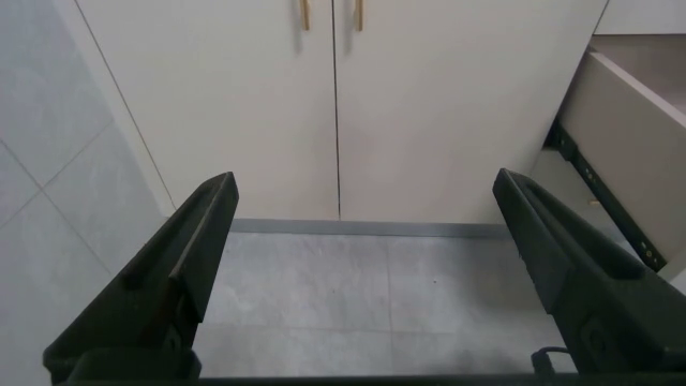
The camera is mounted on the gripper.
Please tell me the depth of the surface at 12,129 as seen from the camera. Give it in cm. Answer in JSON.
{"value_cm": 47.6}

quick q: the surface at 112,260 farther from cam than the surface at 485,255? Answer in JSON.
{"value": false}

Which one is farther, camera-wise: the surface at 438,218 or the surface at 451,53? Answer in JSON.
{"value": "surface at 438,218"}

